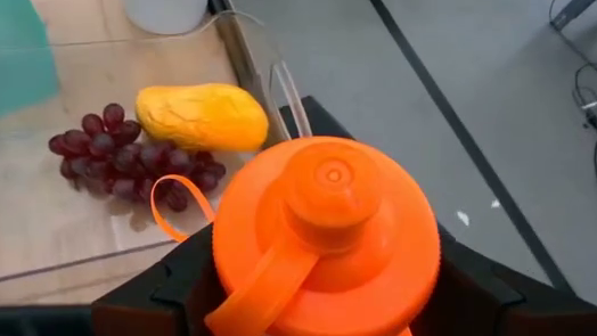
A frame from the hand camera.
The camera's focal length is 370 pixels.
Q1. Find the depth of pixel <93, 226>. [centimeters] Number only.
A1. 28.8

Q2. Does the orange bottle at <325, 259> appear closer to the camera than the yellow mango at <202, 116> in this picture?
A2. Yes.

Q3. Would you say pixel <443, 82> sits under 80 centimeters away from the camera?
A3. No.

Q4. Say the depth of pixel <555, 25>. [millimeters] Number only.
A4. 2220

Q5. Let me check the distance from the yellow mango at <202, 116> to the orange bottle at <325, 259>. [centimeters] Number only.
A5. 23.7

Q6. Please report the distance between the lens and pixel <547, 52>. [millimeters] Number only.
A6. 2079

